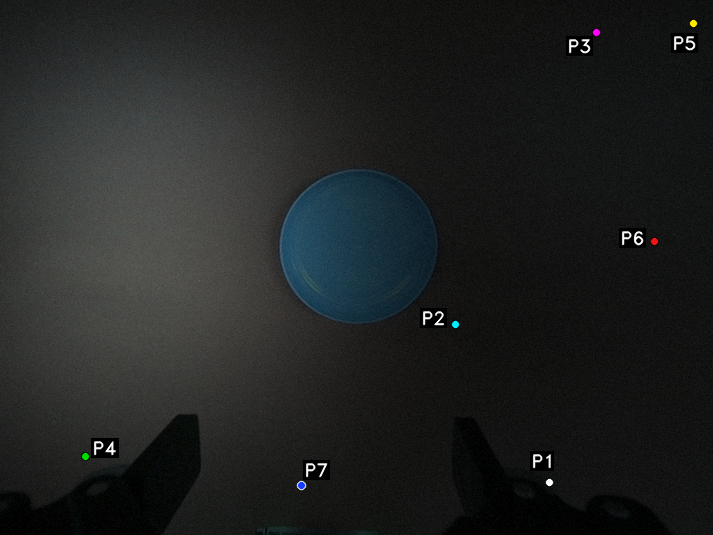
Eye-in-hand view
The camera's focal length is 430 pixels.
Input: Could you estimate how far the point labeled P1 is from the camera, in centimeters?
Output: 66.7
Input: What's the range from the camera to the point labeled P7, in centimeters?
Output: 65.3
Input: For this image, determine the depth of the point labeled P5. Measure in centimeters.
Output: 51.4
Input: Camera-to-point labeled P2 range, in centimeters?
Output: 59.5
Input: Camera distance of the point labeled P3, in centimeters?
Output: 51.0
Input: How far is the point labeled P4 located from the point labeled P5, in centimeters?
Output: 98.6
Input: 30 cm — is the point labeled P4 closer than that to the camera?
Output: no
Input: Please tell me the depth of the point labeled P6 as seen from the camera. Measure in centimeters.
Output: 57.8
